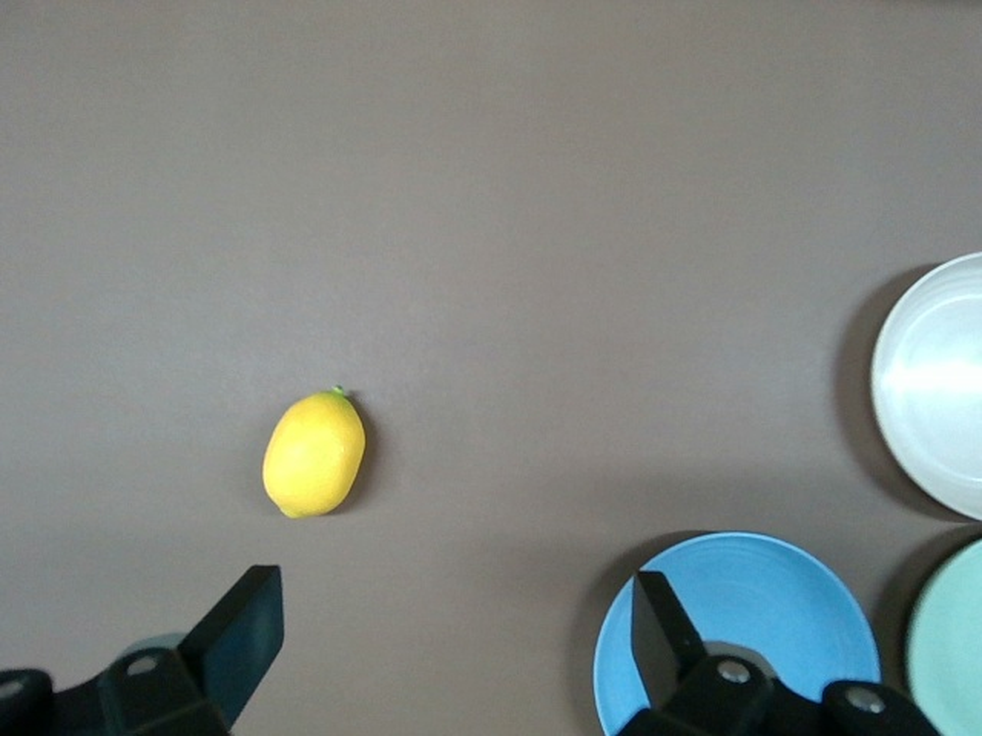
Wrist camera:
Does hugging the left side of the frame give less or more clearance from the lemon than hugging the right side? Less
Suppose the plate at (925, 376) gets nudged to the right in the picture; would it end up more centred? No
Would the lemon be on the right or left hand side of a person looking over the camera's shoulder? Left
